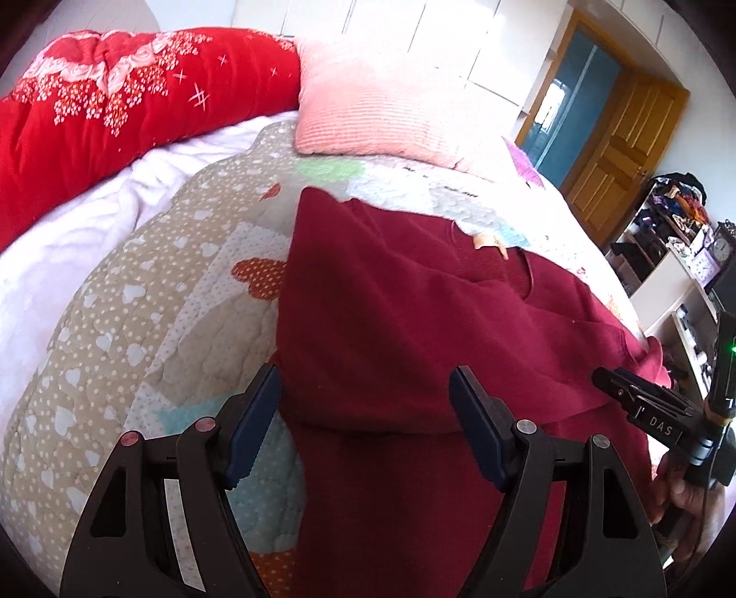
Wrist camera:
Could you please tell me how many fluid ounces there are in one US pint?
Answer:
16 US fluid ounces
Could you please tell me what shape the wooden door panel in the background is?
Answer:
Rectangular
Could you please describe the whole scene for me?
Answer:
A dark red garment is laid partly folded on a bed covered with a patchwork quilt, with a pink pillow and a bright red floral padded item behind it. Black gripper jaws reach in from the bottom, and a hand holds another black device at the right. An open wooden door and cluttered shelves are visible in the background.
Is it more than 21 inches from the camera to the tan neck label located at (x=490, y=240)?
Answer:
No.
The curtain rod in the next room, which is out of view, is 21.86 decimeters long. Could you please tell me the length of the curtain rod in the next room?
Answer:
The curtain rod in the next room is 21.86 decimeters long.
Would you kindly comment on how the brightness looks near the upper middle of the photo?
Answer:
It is very bright there, with parts of the bedding and the white surfaces looking washed out.
